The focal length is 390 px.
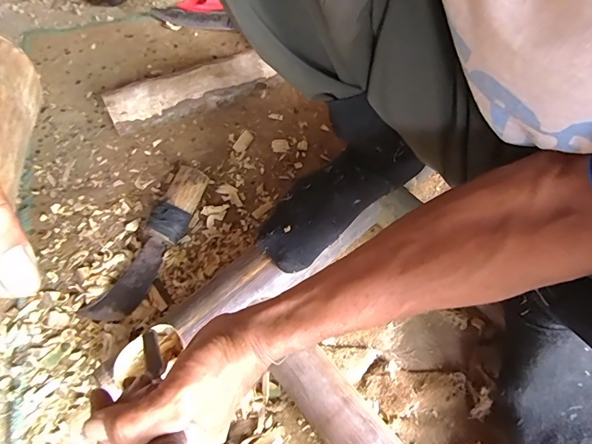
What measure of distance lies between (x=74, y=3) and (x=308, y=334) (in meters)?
0.839

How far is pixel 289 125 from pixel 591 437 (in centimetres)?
53.8

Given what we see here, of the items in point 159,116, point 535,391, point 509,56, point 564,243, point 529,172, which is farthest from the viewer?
point 159,116

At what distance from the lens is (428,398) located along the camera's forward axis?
1.465ft

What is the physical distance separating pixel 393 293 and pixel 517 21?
6.51 inches

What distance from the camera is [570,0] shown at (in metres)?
0.150

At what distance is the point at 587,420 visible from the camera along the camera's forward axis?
0.374m

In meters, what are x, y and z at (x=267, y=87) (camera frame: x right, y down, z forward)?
(-0.050, -0.234, 0.675)

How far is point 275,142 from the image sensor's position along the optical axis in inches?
24.62

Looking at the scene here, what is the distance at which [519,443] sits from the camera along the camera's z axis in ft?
1.245

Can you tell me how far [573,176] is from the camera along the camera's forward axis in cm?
23.2

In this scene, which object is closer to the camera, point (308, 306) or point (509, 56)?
point (509, 56)

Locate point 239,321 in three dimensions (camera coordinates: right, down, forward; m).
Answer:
(-0.042, 0.073, 0.287)

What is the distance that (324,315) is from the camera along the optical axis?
0.269 m

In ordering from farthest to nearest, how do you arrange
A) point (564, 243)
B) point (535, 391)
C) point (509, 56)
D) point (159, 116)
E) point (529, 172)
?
point (159, 116) > point (535, 391) > point (529, 172) > point (564, 243) > point (509, 56)

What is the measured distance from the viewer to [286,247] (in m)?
0.440

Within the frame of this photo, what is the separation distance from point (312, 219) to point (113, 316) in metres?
0.278

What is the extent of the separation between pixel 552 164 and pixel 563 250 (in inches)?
2.13

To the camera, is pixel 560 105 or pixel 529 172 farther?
pixel 529 172

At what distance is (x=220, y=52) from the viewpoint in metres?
0.713

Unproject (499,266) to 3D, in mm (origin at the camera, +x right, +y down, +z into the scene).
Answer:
(123, 27, 238)

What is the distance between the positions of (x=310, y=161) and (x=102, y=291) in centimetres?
34.9

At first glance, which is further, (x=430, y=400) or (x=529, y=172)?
(x=430, y=400)
